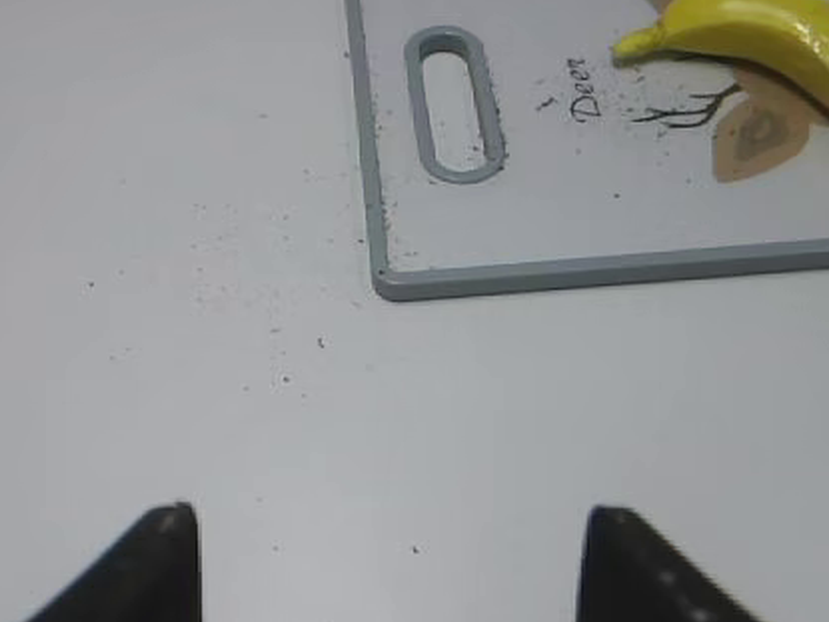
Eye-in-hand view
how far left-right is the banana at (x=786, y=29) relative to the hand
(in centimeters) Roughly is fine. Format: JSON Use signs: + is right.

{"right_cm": 19}

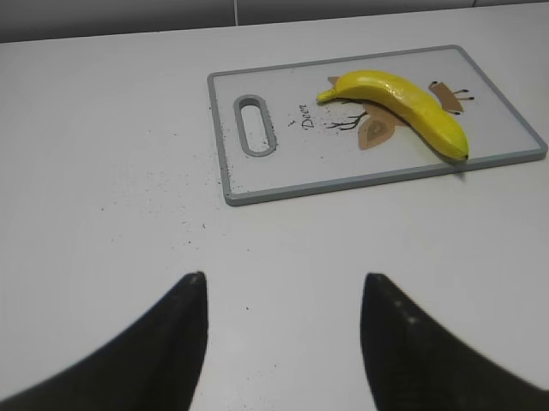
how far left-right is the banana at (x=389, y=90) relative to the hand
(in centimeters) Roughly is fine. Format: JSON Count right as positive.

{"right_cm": 13}

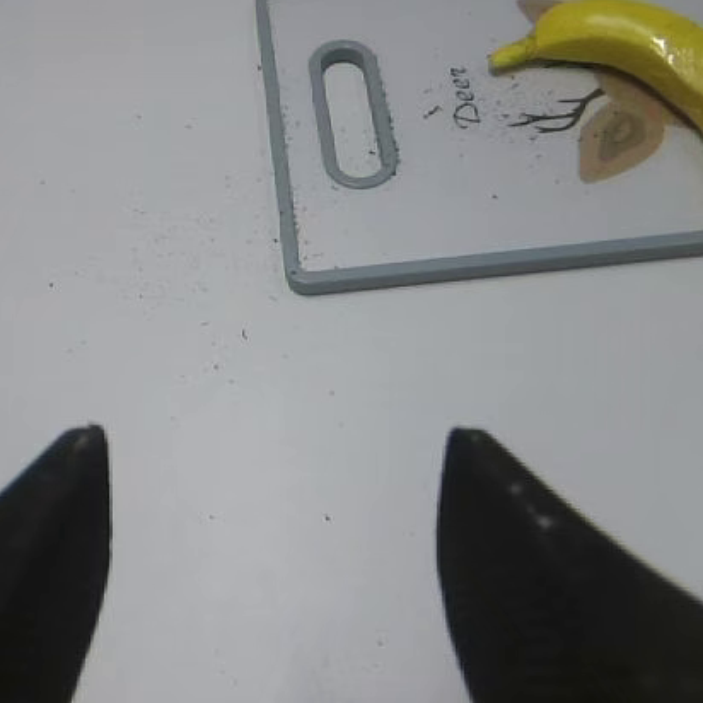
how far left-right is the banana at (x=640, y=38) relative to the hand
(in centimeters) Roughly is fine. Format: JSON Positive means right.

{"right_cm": 20}

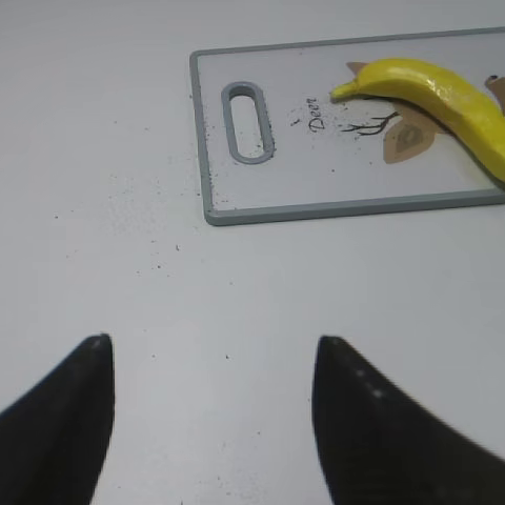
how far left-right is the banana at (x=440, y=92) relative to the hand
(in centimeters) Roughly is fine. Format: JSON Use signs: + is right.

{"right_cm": 20}

